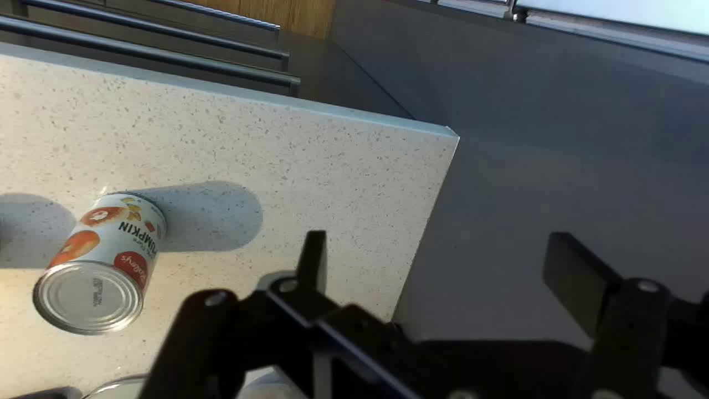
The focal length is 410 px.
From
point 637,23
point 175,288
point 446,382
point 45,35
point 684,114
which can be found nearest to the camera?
point 446,382

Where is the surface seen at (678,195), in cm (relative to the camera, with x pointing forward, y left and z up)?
(23.8, -18.8, 0.3)

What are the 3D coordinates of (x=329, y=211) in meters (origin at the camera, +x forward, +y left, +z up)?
(0.456, 0.030, -0.012)

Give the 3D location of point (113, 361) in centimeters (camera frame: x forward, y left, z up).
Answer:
(49.1, 29.4, -19.3)

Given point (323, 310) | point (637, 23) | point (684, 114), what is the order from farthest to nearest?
point (637, 23) > point (684, 114) > point (323, 310)

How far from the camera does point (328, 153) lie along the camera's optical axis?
42.0 cm

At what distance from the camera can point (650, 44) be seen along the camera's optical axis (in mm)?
286

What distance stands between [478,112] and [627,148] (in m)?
0.17

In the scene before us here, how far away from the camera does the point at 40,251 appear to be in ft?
1.33

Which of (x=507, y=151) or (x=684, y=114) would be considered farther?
(x=507, y=151)

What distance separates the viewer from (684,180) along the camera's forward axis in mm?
235

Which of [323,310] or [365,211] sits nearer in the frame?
[323,310]

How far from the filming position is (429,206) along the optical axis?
0.48 meters

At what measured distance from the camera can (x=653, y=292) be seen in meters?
0.11

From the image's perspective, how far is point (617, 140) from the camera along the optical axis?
0.909 feet

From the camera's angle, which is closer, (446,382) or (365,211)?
(446,382)

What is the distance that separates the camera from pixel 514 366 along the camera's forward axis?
8.7cm

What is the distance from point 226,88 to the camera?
1.255 ft

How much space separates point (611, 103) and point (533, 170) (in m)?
0.08

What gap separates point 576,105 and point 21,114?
45.0 centimetres

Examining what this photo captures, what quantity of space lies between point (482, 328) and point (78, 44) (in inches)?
18.76

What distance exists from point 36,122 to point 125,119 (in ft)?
0.23

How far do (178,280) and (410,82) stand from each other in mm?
407
